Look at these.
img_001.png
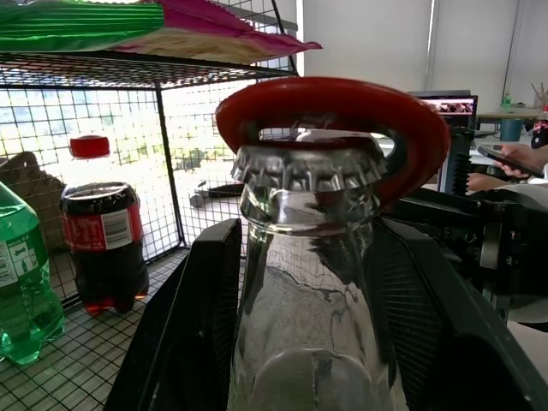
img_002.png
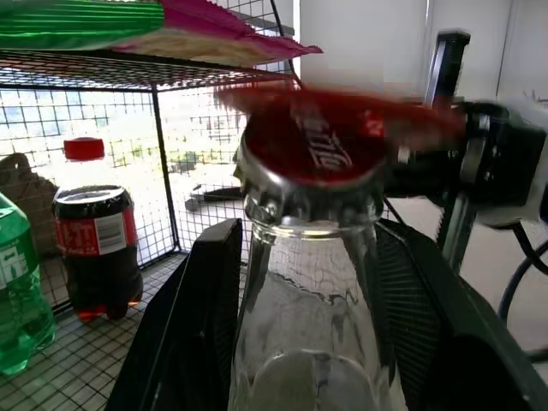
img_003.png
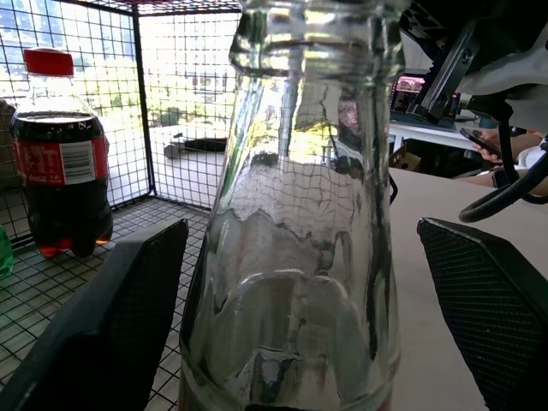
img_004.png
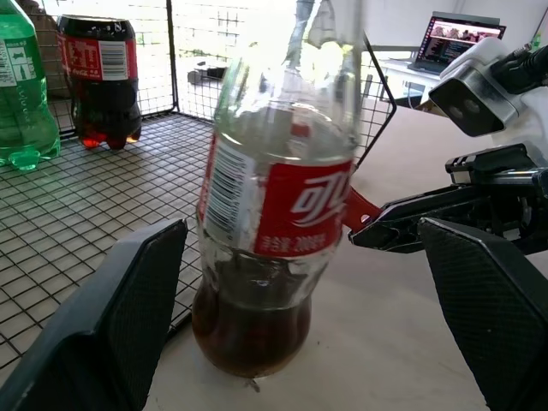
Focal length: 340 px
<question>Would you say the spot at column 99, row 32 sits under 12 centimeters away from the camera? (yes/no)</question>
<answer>no</answer>
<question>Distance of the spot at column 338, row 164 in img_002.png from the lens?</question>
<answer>7.0 centimeters</answer>
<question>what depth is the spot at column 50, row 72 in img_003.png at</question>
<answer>23.5 centimeters</answer>
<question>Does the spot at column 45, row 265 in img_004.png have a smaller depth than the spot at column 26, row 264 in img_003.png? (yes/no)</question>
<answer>yes</answer>
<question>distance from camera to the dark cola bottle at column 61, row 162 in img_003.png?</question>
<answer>25.5 centimeters</answer>
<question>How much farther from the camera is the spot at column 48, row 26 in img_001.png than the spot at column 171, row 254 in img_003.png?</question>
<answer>3.7 centimeters</answer>
